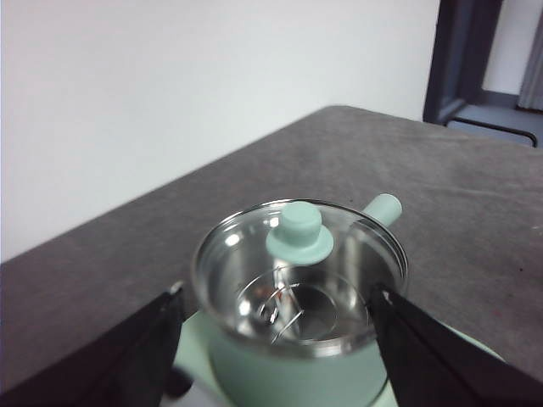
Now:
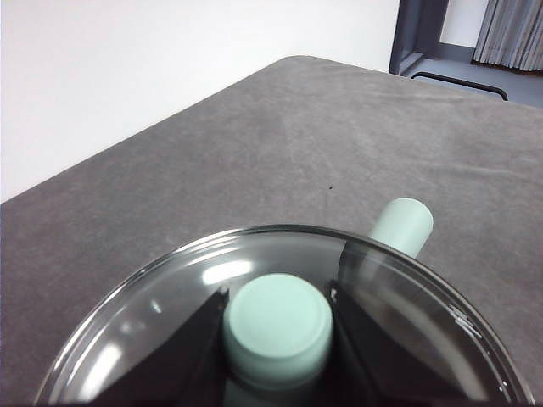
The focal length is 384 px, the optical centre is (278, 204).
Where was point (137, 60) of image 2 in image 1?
[216, 110]
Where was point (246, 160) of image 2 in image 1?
[290, 181]
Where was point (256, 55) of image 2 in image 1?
[301, 105]
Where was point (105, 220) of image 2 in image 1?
[192, 216]
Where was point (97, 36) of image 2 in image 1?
[192, 95]
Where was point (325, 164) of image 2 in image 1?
[349, 185]
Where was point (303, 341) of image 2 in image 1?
[303, 213]
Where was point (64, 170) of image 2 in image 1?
[163, 184]
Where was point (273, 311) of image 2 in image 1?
[293, 206]
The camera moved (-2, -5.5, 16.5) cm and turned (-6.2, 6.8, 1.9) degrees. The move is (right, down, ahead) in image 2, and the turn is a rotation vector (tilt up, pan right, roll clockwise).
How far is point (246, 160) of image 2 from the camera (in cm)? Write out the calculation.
Match in image 1: (290, 181)
Lens distortion: small
Corrected for the turn = (290, 181) rotated by (6.2, -6.8, -1.9) degrees = (243, 139)
Parallax in y = 139 - 160 = -21 px
Pixels from centre = 139 - 204 = -65 px
Depth = (focal length * move down - pixels from centre * move ahead) / parallax = (384 * (-5.5) - (-65) * 16.5) / (-21) = (-2112 - (-1072.5)) / (-21) = -1039.5 / (-21) = 49.5 cm
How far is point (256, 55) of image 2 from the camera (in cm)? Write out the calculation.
Match in image 1: (301, 105)
Lens distortion: small
Corrected for the turn = (301, 105) rotated by (6.2, -6.8, -1.9) degrees = (251, 59)
Parallax in x = 251 - 256 = -5 px, too small to triangulate
Estimated depth: about 70.2 cm
